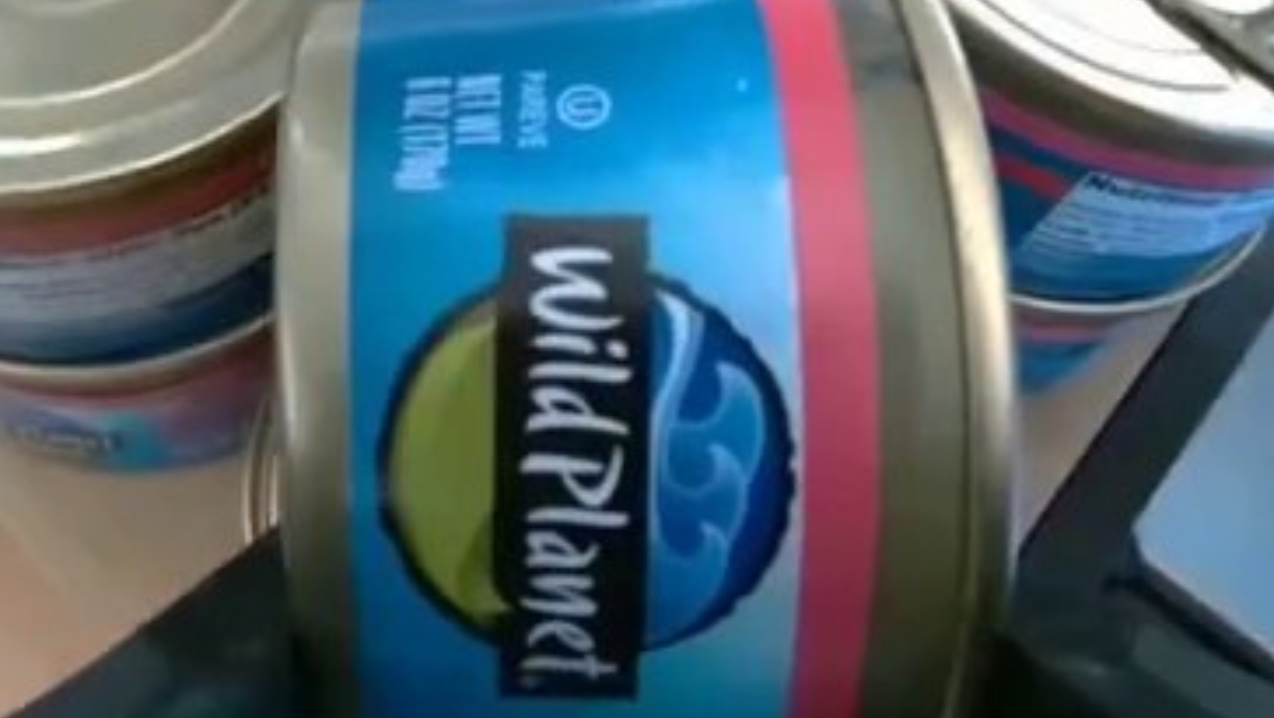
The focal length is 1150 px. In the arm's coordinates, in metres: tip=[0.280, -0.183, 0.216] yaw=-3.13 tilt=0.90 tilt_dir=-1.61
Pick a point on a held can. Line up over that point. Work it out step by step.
Held can: pixel (631, 394)
Going straight down, the gripper lands at: (584, 555)
Gap right in the image ≈ -0.003 m
Gap up in the image ≈ -0.006 m (measured parallel to the ground, though from here the point appears above the landing spot)
Image right, in the arm's axes = (cos(yaw), sin(yaw)) = (cos(-3.13), sin(-3.13)) = (-1.000, -0.012)
Image up, in the arm's axes = (-sin(yaw), cos(yaw)) = (0.012, -1.000)
Move = gap right × image right + gap up × image up = -0.003 × (-1.000, -0.012) + (-0.006) × (0.012, -1.000) = (0.003, 0.006) m
Goal = tip + move = (0.280, -0.183) + (0.003, 0.006) = (0.283, -0.177) m
Distance to move = √(0.003² + 0.006²) = 0.007 m
Lined up before moving (within 0.02 m)? 0.007 < 0.02, so yes
